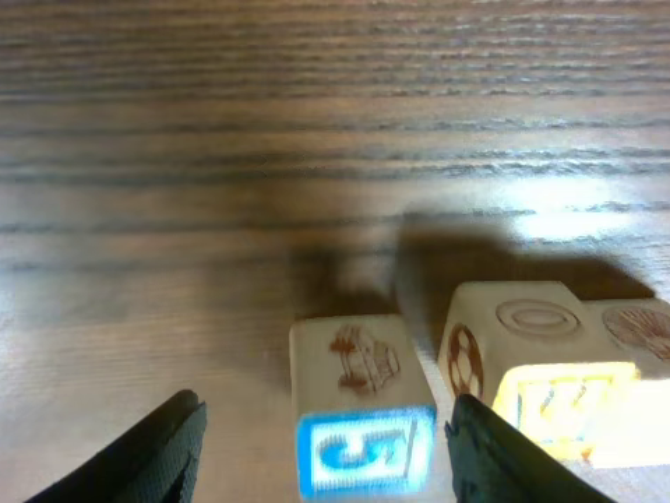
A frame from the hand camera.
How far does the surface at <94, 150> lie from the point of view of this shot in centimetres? 8.9
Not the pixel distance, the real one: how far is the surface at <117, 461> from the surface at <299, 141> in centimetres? 6.5
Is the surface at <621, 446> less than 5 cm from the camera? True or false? False
